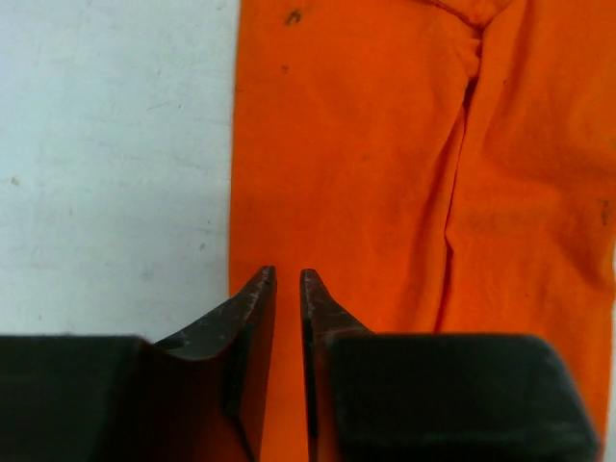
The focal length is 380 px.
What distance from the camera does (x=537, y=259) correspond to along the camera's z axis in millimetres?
199

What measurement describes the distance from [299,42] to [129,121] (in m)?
0.091

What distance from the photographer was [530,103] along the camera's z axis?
18.9 centimetres

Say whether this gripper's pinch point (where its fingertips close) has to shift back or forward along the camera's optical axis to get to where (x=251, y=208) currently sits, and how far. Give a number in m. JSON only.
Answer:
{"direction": "forward", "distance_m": 0.038}

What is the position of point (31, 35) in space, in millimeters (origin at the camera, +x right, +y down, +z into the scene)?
(-127, -94, 177)

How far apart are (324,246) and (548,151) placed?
0.406 ft

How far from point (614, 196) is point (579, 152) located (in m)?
0.032

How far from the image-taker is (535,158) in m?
0.191

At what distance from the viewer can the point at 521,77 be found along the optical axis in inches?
7.37

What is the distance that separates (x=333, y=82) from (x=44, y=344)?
0.172 metres

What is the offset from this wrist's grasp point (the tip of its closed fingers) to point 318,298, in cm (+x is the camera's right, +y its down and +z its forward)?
(1.0, 0.2, -3.9)

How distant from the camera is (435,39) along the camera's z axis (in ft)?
0.601

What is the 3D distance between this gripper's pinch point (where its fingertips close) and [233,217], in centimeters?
5.4

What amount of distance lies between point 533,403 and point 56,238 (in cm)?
20.8

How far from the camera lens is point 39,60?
17.8cm

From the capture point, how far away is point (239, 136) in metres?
0.185

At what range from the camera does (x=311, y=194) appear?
188 millimetres

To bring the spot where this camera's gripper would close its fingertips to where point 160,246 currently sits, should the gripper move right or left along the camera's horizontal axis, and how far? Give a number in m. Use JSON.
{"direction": "left", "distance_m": 0.065}

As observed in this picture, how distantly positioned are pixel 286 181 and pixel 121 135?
0.083m

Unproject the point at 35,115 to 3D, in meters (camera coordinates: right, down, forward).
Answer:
(-0.127, -0.057, 0.179)

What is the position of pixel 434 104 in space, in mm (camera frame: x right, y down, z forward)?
(66, -64, 186)

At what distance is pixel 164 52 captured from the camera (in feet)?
0.595
